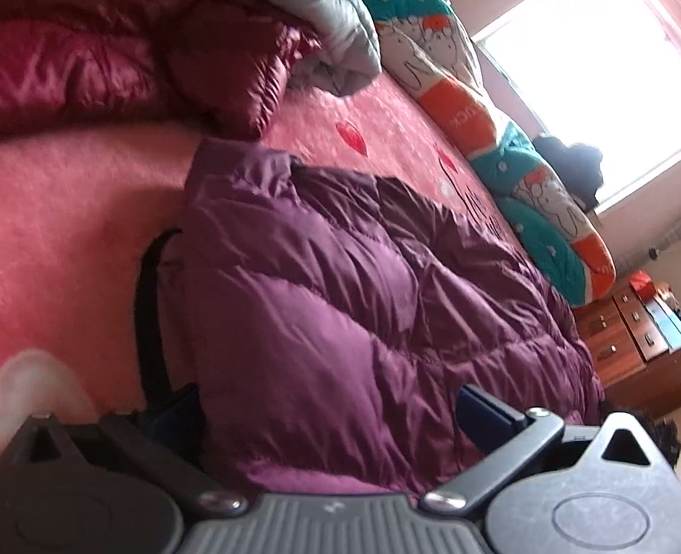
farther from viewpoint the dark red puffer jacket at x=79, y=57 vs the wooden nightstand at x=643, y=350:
the wooden nightstand
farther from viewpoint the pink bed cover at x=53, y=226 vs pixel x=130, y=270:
pixel x=130, y=270
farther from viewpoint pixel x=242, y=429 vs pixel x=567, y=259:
pixel x=567, y=259
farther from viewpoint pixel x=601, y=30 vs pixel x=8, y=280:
pixel x=601, y=30
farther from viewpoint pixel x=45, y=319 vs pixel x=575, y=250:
pixel x=575, y=250
